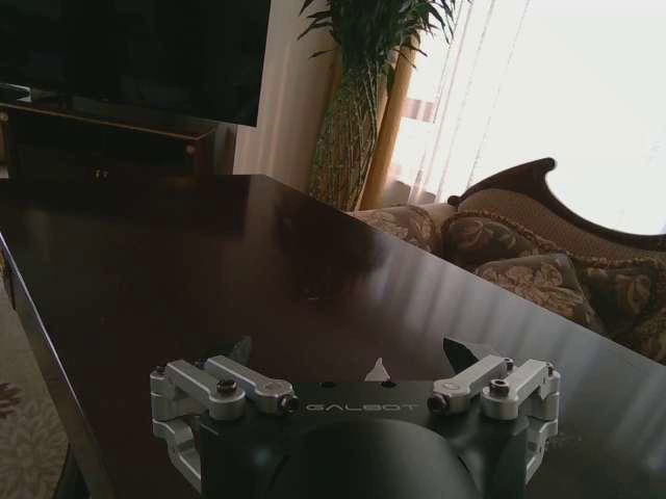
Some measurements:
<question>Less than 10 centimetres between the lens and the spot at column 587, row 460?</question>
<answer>Nope.</answer>
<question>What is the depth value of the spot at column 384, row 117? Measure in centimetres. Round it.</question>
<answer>Approximately 259 centimetres.</answer>
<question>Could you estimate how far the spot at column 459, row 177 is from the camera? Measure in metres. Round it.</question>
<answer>Approximately 2.40 metres.</answer>
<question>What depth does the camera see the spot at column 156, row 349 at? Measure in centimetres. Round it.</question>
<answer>Approximately 29 centimetres.</answer>
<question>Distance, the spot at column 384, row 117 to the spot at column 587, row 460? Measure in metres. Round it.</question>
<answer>Approximately 2.54 metres.</answer>
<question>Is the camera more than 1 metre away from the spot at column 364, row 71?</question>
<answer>Yep.</answer>
